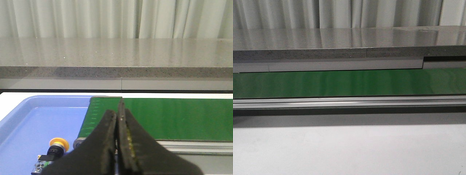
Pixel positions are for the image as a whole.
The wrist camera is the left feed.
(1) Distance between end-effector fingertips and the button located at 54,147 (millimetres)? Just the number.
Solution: 261
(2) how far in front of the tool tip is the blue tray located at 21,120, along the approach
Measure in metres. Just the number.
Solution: 0.294
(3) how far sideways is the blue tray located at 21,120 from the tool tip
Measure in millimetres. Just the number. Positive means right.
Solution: -233
